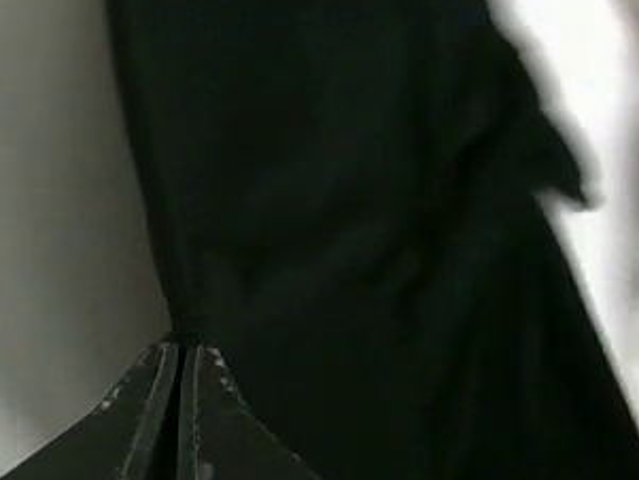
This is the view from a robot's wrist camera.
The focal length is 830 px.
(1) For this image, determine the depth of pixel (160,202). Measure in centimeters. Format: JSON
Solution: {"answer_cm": 31}
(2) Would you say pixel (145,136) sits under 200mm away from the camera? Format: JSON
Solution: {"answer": false}
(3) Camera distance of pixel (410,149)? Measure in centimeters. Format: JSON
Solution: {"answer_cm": 44}
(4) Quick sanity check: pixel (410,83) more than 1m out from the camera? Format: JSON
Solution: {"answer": false}
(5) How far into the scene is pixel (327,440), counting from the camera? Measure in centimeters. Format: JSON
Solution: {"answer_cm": 37}
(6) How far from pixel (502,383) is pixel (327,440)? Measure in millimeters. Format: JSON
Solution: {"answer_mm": 151}
